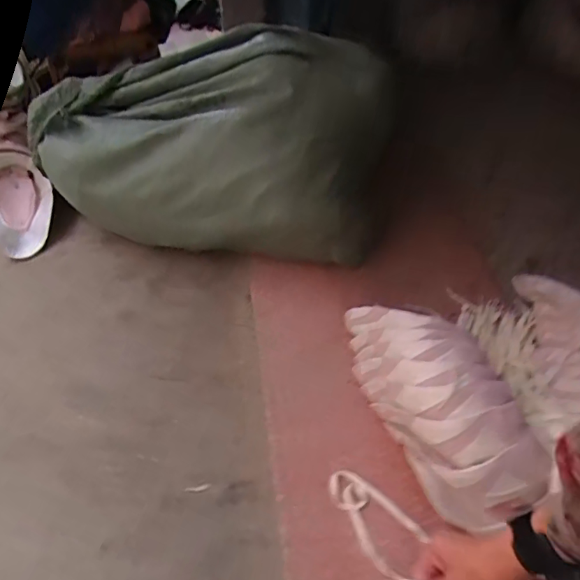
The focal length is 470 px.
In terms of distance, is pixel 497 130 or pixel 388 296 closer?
pixel 497 130

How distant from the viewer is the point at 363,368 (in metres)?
0.75

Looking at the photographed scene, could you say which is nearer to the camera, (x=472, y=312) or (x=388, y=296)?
(x=472, y=312)

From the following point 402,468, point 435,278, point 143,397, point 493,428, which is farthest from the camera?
point 435,278

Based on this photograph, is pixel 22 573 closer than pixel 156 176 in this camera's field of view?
Yes

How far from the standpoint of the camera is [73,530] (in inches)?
26.11

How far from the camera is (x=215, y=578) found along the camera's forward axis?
0.62 metres

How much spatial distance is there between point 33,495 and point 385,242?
813 mm

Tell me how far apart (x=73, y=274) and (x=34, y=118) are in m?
0.32

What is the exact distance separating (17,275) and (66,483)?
510 millimetres

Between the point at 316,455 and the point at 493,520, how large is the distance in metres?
0.25

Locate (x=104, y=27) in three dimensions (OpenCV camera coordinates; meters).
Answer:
(-0.463, -0.655, 1.162)

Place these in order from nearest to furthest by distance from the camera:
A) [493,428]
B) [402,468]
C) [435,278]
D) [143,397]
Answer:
[493,428]
[402,468]
[143,397]
[435,278]

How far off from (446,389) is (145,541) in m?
0.47

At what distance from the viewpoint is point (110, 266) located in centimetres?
101.0

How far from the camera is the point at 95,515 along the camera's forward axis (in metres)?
0.67

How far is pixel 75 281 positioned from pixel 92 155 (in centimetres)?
27.4

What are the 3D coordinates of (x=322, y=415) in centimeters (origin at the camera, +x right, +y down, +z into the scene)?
(5.2, 20.2, 75.0)

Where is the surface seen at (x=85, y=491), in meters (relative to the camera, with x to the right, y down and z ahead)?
(-0.305, 0.301, 0.694)

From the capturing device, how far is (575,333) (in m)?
0.77

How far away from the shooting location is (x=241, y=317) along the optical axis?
3.002ft

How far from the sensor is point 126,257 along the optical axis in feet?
3.35

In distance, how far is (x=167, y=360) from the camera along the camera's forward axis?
85.8cm
